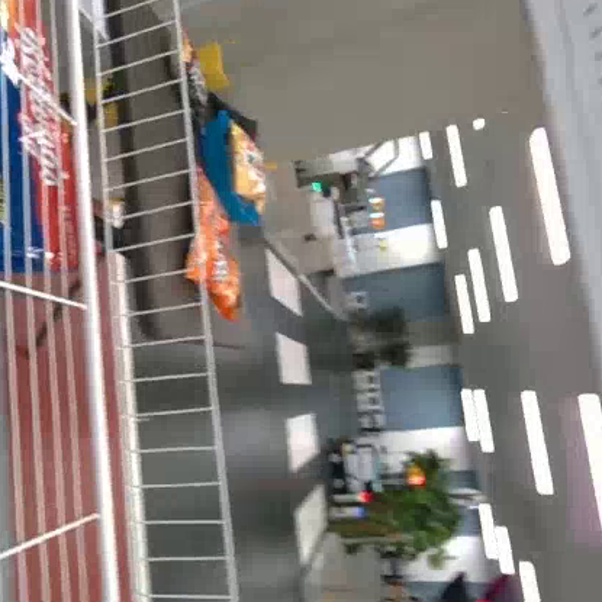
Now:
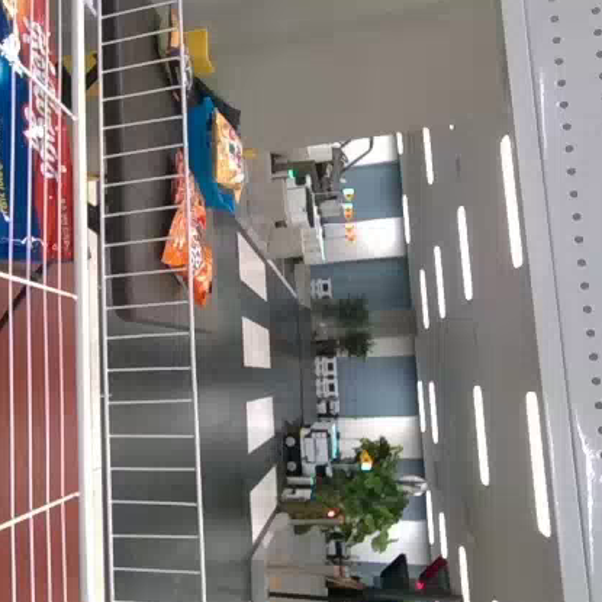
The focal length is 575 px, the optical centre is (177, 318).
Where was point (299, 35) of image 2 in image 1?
[312, 41]
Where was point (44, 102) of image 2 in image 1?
[40, 107]
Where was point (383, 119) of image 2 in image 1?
[405, 120]
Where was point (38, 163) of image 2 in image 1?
[37, 170]
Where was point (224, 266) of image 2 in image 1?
[252, 280]
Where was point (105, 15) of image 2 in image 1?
[112, 34]
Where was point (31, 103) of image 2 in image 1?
[25, 109]
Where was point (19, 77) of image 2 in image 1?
[12, 83]
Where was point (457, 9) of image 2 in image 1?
[473, 0]
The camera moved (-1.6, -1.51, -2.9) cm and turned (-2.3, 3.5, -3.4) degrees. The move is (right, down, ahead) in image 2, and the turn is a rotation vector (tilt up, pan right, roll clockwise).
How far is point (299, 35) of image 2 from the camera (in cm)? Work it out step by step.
Same point in image 1: (312, 41)
Lens distortion: small
With the camera's turn undone = (312, 41) rotated by (2.3, -3.5, 3.4) degrees = (295, 24)
Disparity in y = 24 - 35 = -11 px
Pixels from centre = 24 - 318 = -294 px
Depth = (focal length * move down - pixels from centre * move ahead) / disparity = (575 * (-1.51) - (-294) * (-2.9)) / (-11) = (-868.25 - 852.6) / (-11) = -1720.85 / (-11) = 156.4 cm
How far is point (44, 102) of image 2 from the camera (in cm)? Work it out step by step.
Same point in image 1: (40, 107)
Lens distortion: small
With the camera's turn undone = (40, 107) rotated by (2.3, -3.5, 3.4) degrees = (14, 68)
Disparity in y = 68 - 102 = -34 px
Pixels from centre = 68 - 318 = -250 px
Depth = (focal length * move down - pixels from centre * move ahead) / disparity = (575 * (-1.51) - (-250) * (-2.9)) / (-34) = (-868.25 - 725) / (-34) = -1593.25 / (-34) = 46.9 cm
